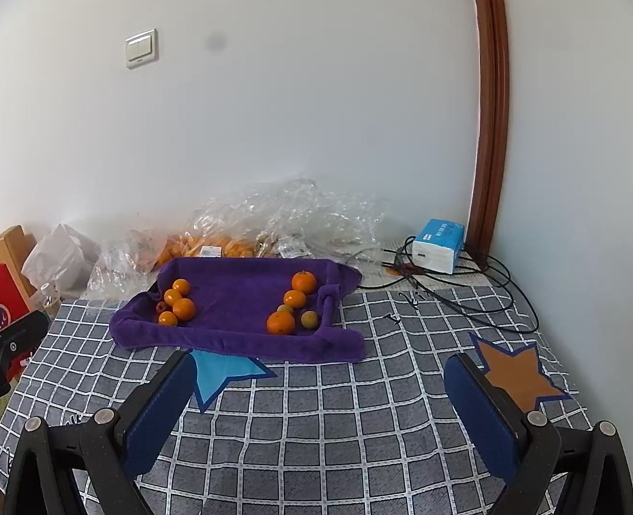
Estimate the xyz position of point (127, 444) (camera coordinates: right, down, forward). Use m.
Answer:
(-0.052, 0.050, 0.056)

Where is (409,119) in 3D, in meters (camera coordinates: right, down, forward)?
(0.204, -0.307, 0.581)

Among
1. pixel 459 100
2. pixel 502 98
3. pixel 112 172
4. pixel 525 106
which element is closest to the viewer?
pixel 525 106

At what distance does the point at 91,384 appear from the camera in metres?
0.319

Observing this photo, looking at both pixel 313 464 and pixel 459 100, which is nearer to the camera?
pixel 313 464

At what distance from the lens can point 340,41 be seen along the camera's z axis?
49.9 cm

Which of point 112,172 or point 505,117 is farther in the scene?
point 112,172

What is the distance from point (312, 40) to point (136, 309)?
617 mm

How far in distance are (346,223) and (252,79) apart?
373 mm

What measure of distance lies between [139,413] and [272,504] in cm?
24.2

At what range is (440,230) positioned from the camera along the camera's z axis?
588mm

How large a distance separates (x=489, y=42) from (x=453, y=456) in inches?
29.91

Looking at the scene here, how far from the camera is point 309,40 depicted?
0.497m

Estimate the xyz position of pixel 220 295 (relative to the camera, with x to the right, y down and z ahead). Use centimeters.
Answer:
(-17.2, 6.8, 50.9)

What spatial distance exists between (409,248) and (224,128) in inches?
19.35

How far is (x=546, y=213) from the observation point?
1.409ft

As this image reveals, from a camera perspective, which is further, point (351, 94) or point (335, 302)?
point (351, 94)

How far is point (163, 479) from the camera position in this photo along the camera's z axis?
219 mm

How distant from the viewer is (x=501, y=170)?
565 mm

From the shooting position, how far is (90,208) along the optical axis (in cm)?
65.4

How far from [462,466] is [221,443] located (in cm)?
26.3

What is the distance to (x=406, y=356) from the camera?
1.203 ft

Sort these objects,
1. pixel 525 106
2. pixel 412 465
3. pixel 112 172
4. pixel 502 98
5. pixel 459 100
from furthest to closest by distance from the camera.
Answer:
1. pixel 112 172
2. pixel 459 100
3. pixel 502 98
4. pixel 525 106
5. pixel 412 465
